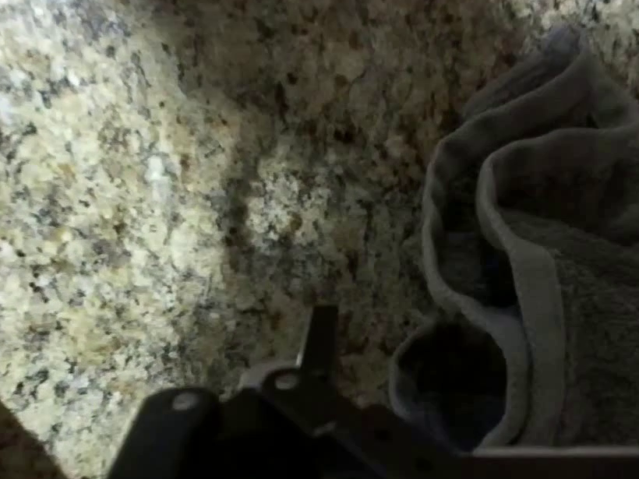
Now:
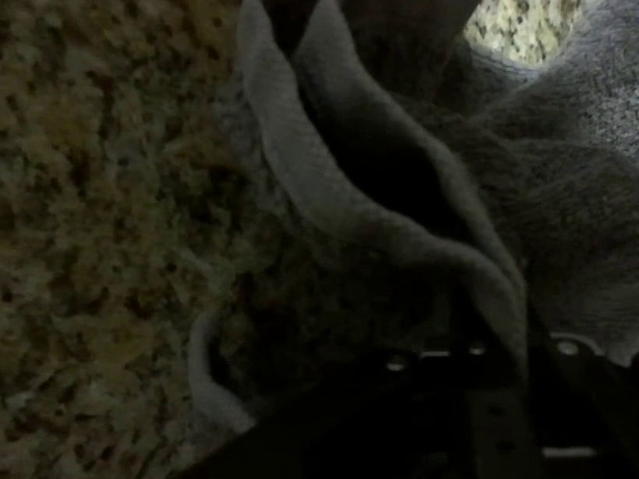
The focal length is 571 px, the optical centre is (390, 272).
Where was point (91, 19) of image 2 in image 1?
[359, 166]
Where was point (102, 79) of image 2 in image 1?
[365, 202]
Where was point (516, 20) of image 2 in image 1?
out of view
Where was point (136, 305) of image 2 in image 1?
[385, 347]
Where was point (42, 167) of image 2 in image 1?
[331, 263]
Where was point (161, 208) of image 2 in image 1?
[400, 283]
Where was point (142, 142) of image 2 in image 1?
[389, 241]
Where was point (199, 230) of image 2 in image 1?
[424, 296]
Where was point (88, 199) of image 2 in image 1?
[357, 281]
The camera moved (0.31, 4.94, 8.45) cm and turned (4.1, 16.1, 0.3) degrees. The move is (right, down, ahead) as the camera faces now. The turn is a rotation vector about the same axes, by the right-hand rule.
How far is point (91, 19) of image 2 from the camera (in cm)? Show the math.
In image 1: (359, 166)
Lens distortion: small
With the camera's turn undone = (359, 166) rotated by (-4.1, -16.1, -0.3) degrees = (192, 204)
Shift in y = 204 - 19 = 185 px
Pixels from centre = 204 - 272 = -68 px
Depth = (focal length * move down - pixels from centre * move ahead) / shift = (571 * 4.94 - (-68) * 8.45) / 185 = (2820.74 - (-574.6)) / 185 = 3395.34 / 185 = 18.4 cm
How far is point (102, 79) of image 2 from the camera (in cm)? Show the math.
In image 1: (365, 202)
Lens distortion: small
With the camera's turn undone = (365, 202) rotated by (-4.1, -16.1, -0.3) degrees = (198, 241)
Shift in y = 241 - 79 = 162 px
Pixels from centre = 241 - 272 = -31 px
Depth = (focal length * move down - pixels from centre * move ahead) / shift = (571 * 4.94 - (-31) * 8.45) / 162 = (2820.74 - (-261.95)) / 162 = 3082.69 / 162 = 19.0 cm
